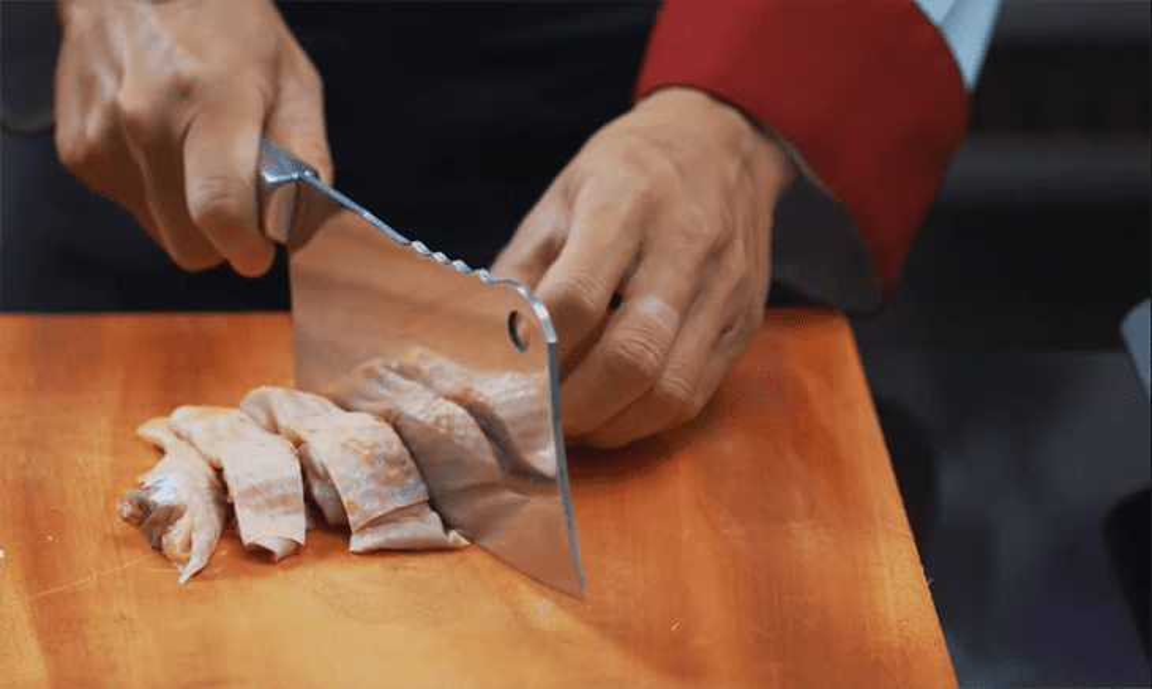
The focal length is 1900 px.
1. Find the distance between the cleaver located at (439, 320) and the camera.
approx. 69 cm
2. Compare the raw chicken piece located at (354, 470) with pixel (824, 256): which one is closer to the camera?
the raw chicken piece located at (354, 470)
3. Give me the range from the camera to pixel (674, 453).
approx. 76 cm
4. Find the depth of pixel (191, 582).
approx. 68 cm
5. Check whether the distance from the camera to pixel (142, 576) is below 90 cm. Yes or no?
yes
